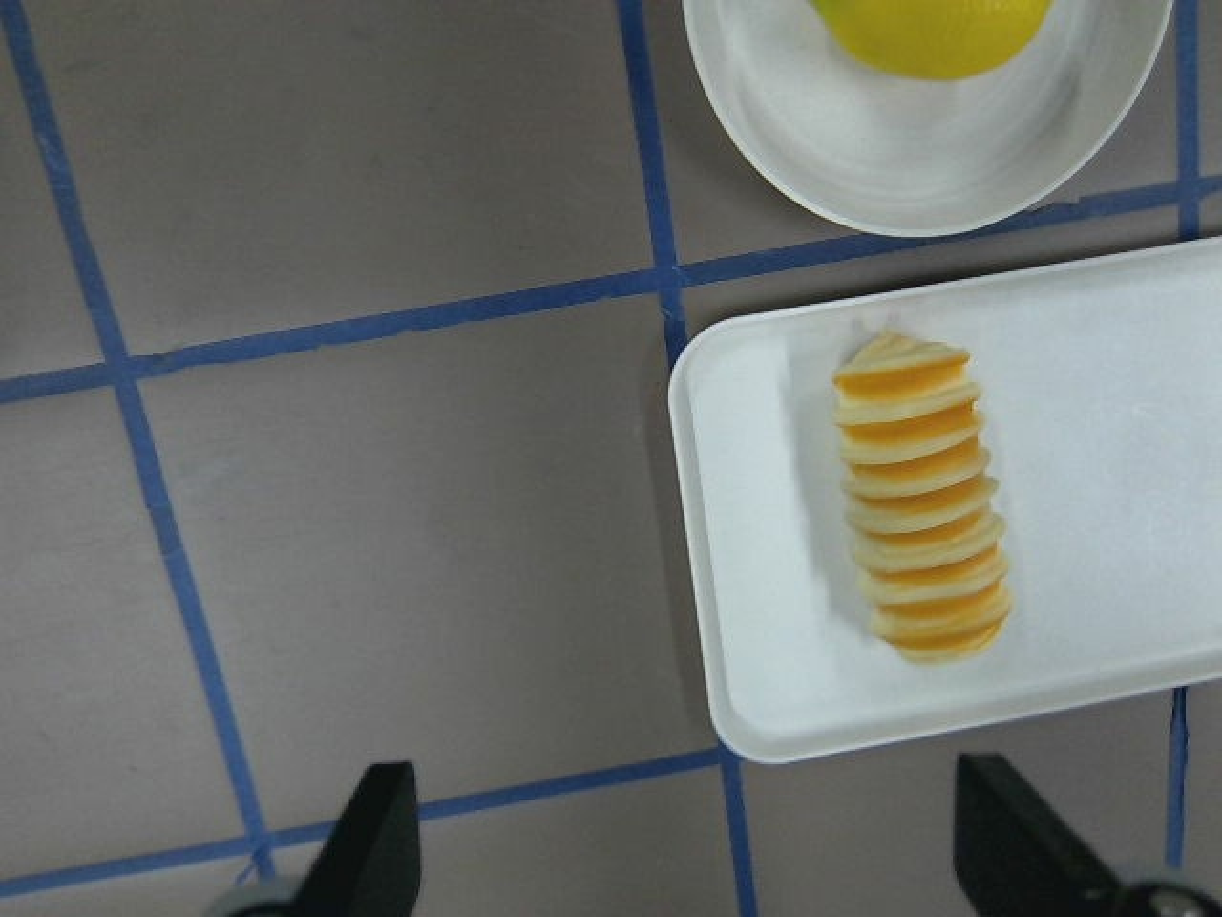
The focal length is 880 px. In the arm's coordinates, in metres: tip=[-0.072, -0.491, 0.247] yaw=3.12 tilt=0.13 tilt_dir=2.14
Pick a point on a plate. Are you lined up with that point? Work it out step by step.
Plate: at (1096, 363)
Where the gripper would land: (603, 476)
Gap right in the picture ≈ 0.234 m
Gap up in the picture ≈ 0.046 m
Picture right, in the arm's axes = (cos(yaw), sin(yaw)) = (cos(3.12), sin(3.12)) = (-1.000, 0.022)
Picture up, in the arm's axes = (-sin(yaw), cos(yaw)) = (-0.022, -1.000)
Move = gap right * picture right + gap up * picture up = 0.234 * (-1.000, 0.022) + 0.046 * (-0.022, -1.000) = (-0.235, -0.041) m
Goal = tip + move = (-0.072, -0.491) + (-0.235, -0.041) = (-0.307, -0.532) m
Distance to move = sqrt((-0.235)^2 + (-0.041)^2) = 0.239 m
Lined up (within 0.02 m)? 0.239 >= 0.02, so no
